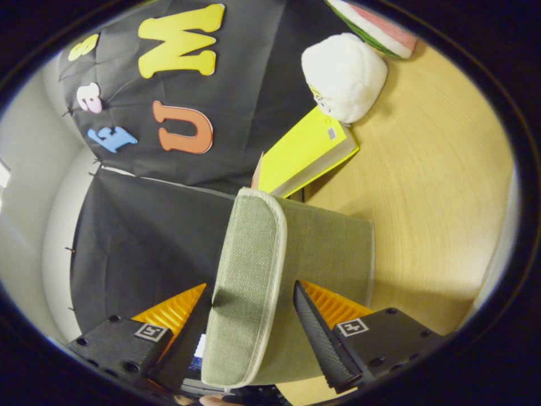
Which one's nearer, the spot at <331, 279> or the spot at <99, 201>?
spot at <331, 279>

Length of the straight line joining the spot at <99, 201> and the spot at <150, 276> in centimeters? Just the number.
69.3

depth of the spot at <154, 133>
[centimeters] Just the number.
65.3

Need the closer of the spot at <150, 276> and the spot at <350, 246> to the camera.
spot at <350, 246>

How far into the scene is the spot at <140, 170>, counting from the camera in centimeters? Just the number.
92.9

